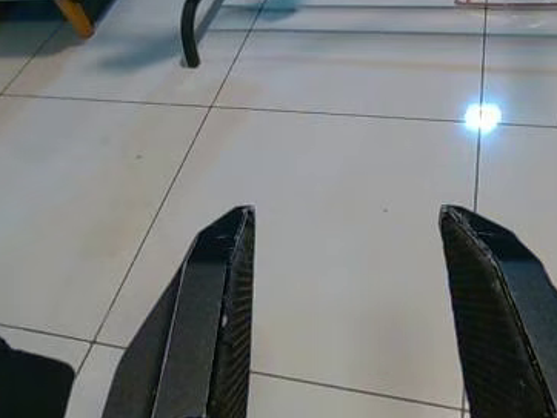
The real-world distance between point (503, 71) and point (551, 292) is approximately 122.4 cm.
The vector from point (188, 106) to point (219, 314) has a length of 123.1 cm.
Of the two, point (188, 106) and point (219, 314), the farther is point (188, 106).
